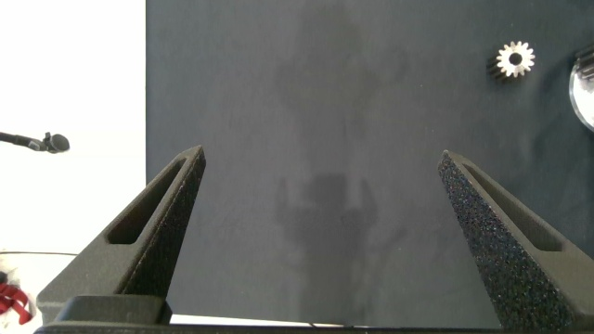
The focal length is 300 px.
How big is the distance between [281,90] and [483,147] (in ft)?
0.90

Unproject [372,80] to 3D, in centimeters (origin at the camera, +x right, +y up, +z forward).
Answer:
(10.1, 11.5, 40.0)

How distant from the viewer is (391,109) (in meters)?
0.40

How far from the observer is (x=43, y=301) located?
0.210 ft

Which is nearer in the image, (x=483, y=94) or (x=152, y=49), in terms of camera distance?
(x=483, y=94)

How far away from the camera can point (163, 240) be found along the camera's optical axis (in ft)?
0.28

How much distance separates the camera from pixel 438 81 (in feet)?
1.28

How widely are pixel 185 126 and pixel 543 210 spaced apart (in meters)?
0.49

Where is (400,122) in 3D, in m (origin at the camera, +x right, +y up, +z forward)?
(0.137, 0.058, 0.397)

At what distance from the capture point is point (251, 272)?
0.42m

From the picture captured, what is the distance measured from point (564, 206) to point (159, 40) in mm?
586

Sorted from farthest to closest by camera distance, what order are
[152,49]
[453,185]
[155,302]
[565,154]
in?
[152,49] → [565,154] → [453,185] → [155,302]

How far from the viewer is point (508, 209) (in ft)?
0.31

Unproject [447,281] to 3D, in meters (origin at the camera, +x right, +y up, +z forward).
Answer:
(0.197, -0.150, 0.390)

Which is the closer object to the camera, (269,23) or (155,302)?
(155,302)

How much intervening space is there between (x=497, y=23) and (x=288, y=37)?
0.27 metres

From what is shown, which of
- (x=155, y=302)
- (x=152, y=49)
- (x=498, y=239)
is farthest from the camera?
(x=152, y=49)

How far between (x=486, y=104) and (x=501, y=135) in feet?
0.15

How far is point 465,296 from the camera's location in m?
0.39

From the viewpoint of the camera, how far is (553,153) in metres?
0.38

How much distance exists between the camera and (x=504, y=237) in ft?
0.28

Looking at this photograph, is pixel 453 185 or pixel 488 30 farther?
pixel 488 30

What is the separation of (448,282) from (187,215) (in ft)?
1.29
